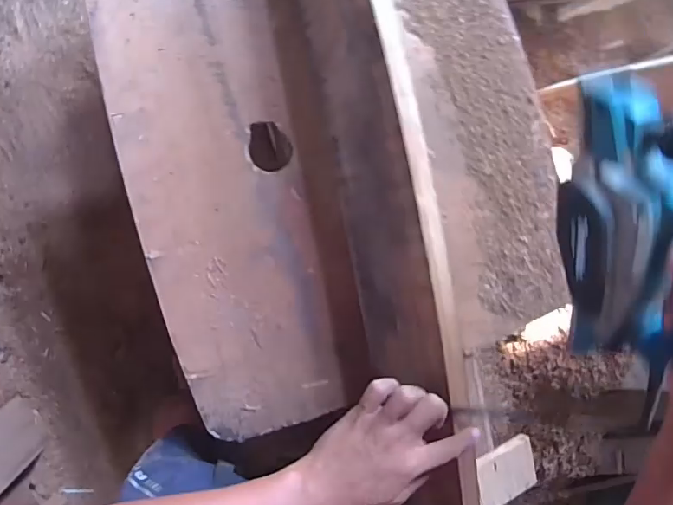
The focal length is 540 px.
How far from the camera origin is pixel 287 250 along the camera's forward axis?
0.670m

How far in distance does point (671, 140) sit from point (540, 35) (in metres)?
1.037

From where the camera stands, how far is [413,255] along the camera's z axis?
1.779ft

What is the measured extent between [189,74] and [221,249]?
8.84 inches

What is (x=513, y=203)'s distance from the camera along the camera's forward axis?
775 millimetres

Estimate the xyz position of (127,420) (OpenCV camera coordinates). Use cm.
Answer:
(-52.1, 42.5, 122.1)

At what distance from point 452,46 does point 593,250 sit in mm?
465

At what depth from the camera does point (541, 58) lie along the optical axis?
1.236 metres

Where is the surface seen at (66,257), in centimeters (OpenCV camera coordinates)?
(-66.8, 1.4, 120.7)

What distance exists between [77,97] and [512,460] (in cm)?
126.3

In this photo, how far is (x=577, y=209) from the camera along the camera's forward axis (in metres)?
0.400

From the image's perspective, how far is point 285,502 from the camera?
435mm

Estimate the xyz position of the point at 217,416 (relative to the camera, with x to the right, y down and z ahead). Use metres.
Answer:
(-0.148, 0.206, 0.637)

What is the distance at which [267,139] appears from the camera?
2.170 ft

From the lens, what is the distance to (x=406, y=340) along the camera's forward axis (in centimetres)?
59.3

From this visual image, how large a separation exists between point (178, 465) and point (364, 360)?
283mm

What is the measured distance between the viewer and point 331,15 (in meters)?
0.604

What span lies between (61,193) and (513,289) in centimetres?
106.5
